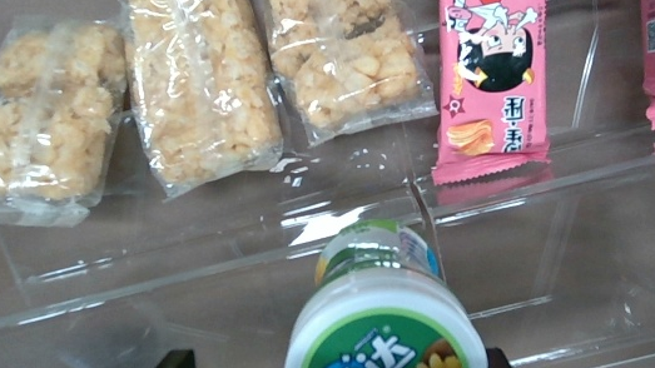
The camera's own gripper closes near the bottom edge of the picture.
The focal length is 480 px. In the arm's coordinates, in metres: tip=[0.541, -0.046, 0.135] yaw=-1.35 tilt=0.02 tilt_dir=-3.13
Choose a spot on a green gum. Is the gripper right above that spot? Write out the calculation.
Green gum: at (386, 366)
Where the gripper would land: (341, 354)
Offset right in the picture ≈ 0.014 m
Offset up in the picture ≈ 0.010 m (measured in the arm's xy plane; from this camera angle, the point appears below the landing spot)
Picture right, in the arm's axes = (cos(yaw), sin(yaw)) = (cos(-1.35), sin(-1.35)) = (0.219, -0.976)
Picture up, in the arm's axes = (-sin(yaw), cos(yaw)) = (0.976, 0.219)
Move = offset right · picture right + offset up · picture up = 0.014 · (0.219, -0.976) + 0.010 · (0.976, 0.219) = (0.013, -0.011) m
Goal = tip + move = (0.541, -0.046) + (0.013, -0.011) = (0.554, -0.057) m
Distance to move = √(0.013² + (-0.011)²) = 0.017 m
Lined up (within 0.02 m)? 0.017 < 0.02, so yes
